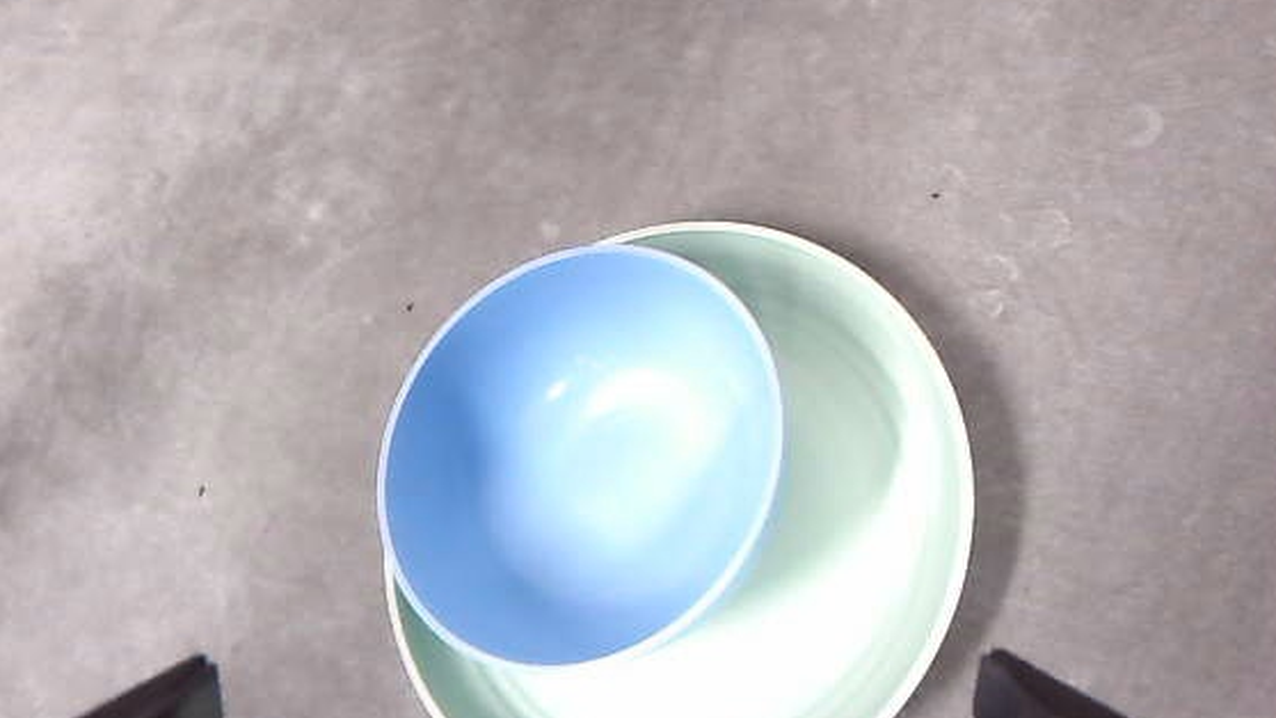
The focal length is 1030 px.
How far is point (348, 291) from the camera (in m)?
0.45
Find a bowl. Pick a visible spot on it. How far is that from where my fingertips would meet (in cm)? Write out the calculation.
Where the fingertips would meet: at (605, 686), depth ≈ 12.3 cm
Bowl: at (581, 453), depth ≈ 37.3 cm
Forward = object depth - fingertip depth = 37.3 - 12.3 = 25.0 cm
Right of the fingertips ≈ -0.6 cm
Down from the fingertips ≈ -2.4 cm
Straight-line distance = sqrt(forward^2 + right^2 + down^2) = sqrt(25.0^2 + (-0.6)^2 + (-2.4)^2) = 25.1 cm
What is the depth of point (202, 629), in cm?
42.3
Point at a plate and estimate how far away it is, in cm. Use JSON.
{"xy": [854, 648], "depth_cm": 31.3}
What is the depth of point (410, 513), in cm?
33.2
